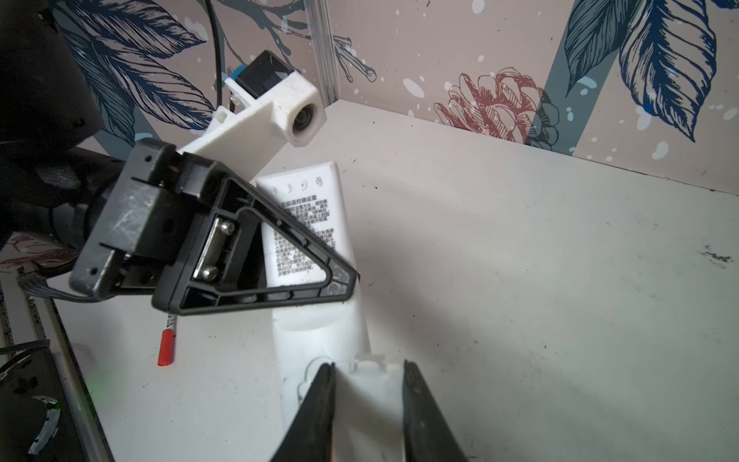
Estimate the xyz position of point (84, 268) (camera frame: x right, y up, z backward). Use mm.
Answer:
(-108, -15, -98)

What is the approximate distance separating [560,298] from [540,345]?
0.067m

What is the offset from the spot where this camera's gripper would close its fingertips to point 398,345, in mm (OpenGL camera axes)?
(35, -75, -197)

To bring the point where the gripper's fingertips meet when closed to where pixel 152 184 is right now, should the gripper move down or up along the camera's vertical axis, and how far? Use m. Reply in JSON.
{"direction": "up", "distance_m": 0.067}

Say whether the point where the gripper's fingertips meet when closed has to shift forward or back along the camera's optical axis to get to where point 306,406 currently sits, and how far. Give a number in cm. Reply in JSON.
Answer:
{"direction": "back", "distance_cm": 2.3}

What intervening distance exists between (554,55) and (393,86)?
0.349 meters

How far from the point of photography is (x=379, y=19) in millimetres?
602

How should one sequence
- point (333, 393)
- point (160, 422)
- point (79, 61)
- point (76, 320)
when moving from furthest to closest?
point (79, 61), point (76, 320), point (160, 422), point (333, 393)

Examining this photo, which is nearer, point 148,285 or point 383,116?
point 148,285

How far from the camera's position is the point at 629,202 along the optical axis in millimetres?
397

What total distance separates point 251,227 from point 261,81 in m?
0.084

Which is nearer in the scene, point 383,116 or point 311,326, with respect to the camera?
point 311,326

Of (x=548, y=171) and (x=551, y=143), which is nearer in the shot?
(x=548, y=171)

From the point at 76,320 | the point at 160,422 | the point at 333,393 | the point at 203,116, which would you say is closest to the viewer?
the point at 333,393

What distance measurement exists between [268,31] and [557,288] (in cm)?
74.0

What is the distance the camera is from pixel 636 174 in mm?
437

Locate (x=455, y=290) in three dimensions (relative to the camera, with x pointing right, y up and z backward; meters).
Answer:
(0.111, -0.076, -0.329)

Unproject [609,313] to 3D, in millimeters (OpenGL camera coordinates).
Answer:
(272, -91, -293)

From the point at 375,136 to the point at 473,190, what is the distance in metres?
0.263

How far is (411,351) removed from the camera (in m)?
0.287

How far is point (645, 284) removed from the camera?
31.0 centimetres

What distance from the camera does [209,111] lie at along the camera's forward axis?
0.572 m

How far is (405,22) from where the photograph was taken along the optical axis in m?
0.572

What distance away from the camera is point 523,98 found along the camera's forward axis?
0.517 metres

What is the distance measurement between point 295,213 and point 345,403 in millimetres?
90

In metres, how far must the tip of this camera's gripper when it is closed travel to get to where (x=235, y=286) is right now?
0.078

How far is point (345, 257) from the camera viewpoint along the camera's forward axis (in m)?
0.137
